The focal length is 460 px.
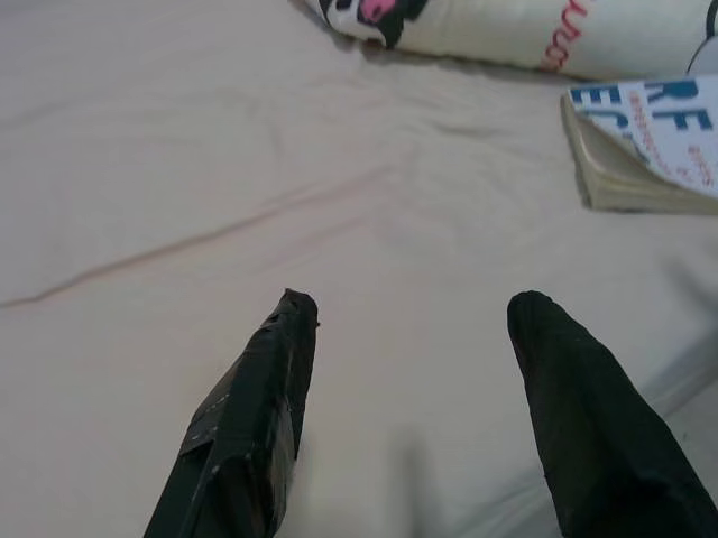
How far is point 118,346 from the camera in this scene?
0.306 metres

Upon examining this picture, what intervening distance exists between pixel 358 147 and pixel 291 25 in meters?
0.251

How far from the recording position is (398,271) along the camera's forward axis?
32.6 centimetres

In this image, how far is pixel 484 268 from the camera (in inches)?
12.63

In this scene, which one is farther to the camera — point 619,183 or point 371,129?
point 371,129

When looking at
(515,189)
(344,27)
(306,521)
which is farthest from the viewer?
(344,27)

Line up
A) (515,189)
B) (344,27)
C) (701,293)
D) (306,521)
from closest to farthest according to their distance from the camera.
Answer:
1. (306,521)
2. (701,293)
3. (515,189)
4. (344,27)

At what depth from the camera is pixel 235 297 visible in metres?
0.324

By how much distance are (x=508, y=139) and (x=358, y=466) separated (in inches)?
11.61

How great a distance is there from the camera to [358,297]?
0.316m

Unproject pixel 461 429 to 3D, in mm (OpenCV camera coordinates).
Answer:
(56, 91, 260)

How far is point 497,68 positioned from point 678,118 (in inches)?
6.66

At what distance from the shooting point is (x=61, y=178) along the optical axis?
1.361ft

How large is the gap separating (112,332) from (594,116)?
413 millimetres

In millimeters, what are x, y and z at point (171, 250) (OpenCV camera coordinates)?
(-149, -15, 355)

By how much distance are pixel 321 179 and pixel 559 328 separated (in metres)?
0.321

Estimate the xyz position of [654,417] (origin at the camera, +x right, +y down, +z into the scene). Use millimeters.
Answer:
(42, 21, 66)

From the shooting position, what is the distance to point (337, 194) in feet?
1.240

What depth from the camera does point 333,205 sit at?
0.370 metres

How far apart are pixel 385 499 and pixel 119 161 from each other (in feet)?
1.224

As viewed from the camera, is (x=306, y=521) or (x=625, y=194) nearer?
(x=306, y=521)

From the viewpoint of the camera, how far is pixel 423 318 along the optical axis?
0.301 meters

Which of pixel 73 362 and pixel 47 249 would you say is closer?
pixel 73 362
